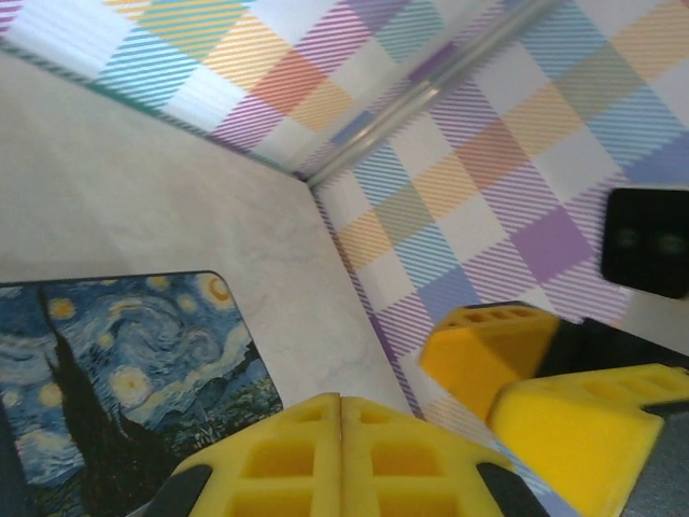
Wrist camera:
By my estimate, the point at <436, 311> is 71.4 cm from the camera.
In the comparison between the point at <521, 126> and the point at <300, 155>, the closer to the camera is the point at <521, 126>.
The distance from the camera to the point at <675, 199> is 15.4 cm.
The direct distance between the point at <367, 229> and the point at <213, 228> works out to 35.8 cm.
Seen from the camera, the point at <213, 228> lies at a depth of 49.8 cm.
